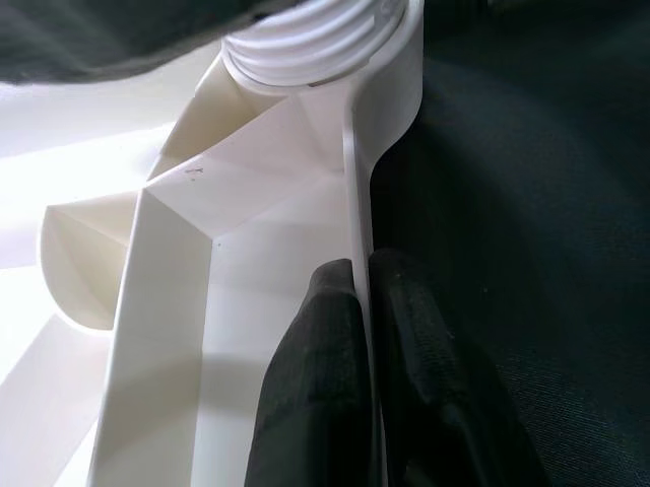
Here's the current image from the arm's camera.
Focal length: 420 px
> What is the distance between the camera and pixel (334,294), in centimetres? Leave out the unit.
7.1
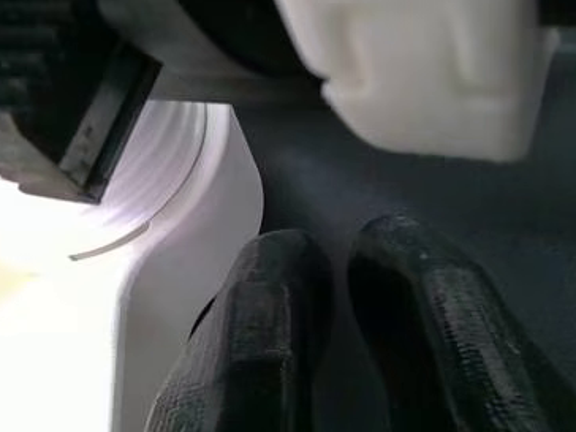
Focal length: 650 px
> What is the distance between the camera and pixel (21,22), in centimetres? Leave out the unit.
6.1
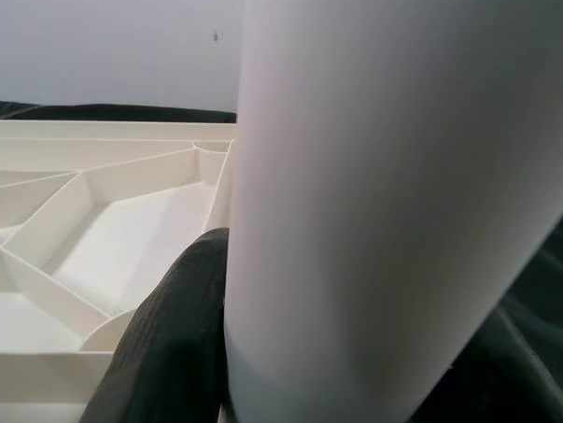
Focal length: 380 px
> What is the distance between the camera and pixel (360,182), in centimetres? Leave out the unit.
4.8
